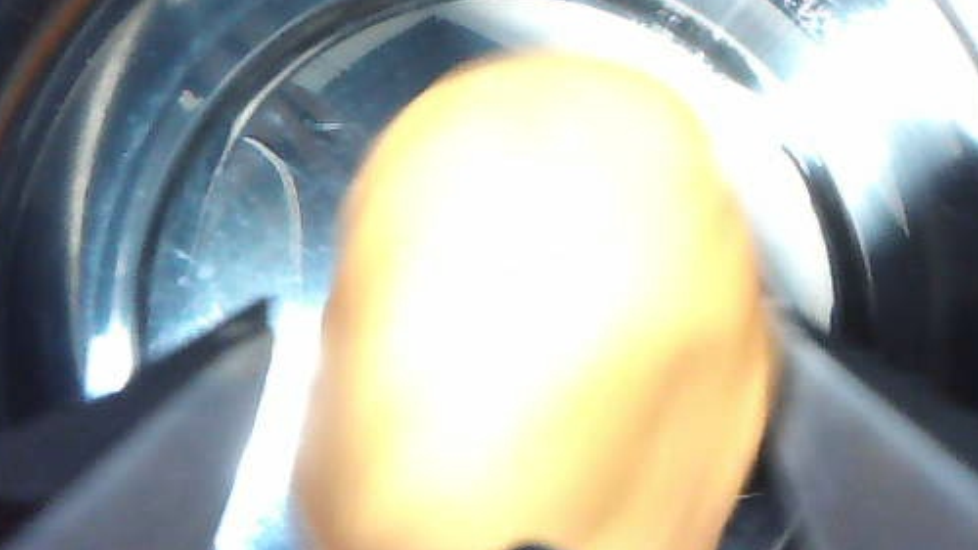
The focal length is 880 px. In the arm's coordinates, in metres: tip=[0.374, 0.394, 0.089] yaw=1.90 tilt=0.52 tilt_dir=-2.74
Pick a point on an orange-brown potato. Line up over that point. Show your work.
Orange-brown potato: pixel (542, 308)
Where the gripper would land: (517, 318)
Offset right in the image: about 0.004 m
Offset up in the image: about 0.002 m
Image right, in the arm's axes = (cos(yaw), sin(yaw)) = (cos(1.90), sin(1.90)) = (-0.323, 0.946)
Image up, in the arm's axes = (-sin(yaw), cos(yaw)) = (-0.946, -0.323)
Move = offset right * image right + offset up * image up = 0.004 * (-0.323, 0.946) + 0.002 * (-0.946, -0.323) = (-0.003, 0.003) m
Goal = tip + move = (0.374, 0.394) + (-0.003, 0.003) = (0.371, 0.397) m
Distance to move = sqrt((-0.003)^2 + 0.003^2) = 0.004 m
Lined up to begin with (within 0.02 m)? 0.004 < 0.02, so yes
